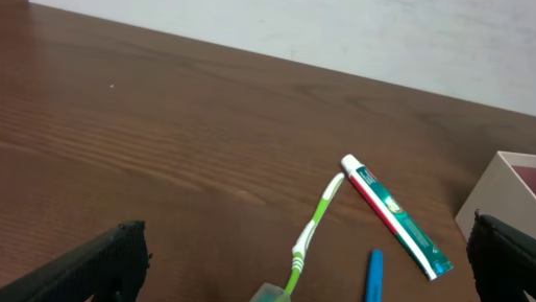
Compute the left/right, up/down and forward/back components of the move to the toothpaste tube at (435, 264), in the hand frame.
Answer: 11.5 cm right, 17.0 cm down, 13.3 cm forward
Looking down the gripper's axis, how far ahead of the tips is the toothbrush?
Answer: ~13.2 cm
